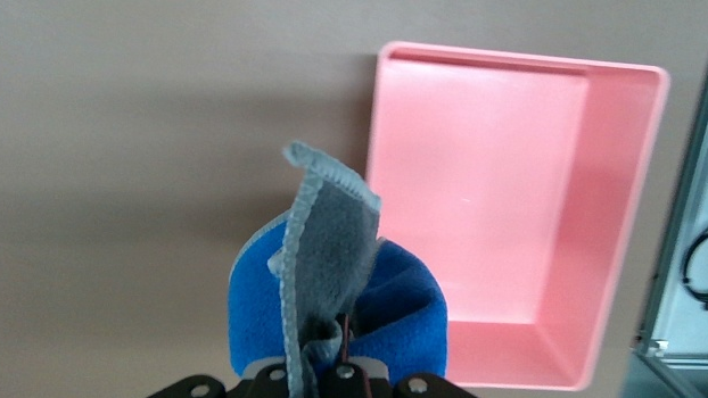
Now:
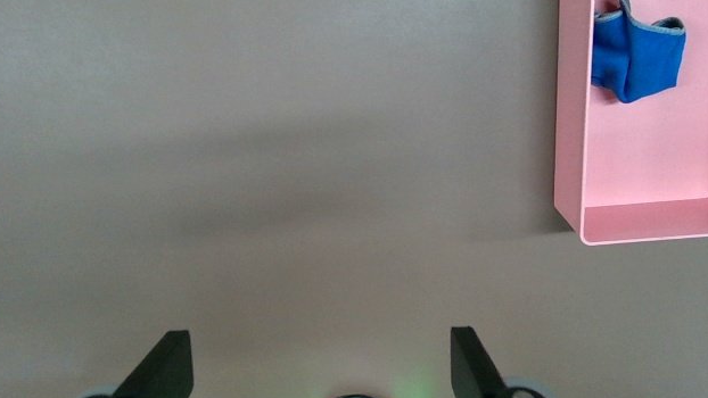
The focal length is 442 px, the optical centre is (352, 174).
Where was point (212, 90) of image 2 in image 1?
out of view
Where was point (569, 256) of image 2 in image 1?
hidden
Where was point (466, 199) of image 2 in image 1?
hidden
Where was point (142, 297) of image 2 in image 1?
out of view
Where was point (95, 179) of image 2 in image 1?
out of view
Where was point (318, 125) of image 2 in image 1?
[62, 176]
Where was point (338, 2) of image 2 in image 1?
[94, 26]
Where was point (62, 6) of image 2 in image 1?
out of view
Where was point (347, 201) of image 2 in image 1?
[98, 273]
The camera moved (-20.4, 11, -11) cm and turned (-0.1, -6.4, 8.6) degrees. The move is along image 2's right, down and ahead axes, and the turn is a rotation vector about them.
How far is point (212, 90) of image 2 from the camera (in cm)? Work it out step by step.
Match in image 1: out of view, so can't triangulate
Depth by eye ≈ 59.7 cm
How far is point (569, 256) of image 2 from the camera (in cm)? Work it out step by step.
Match in image 1: hidden, so can't triangulate
Depth by eye ≈ 64.7 cm
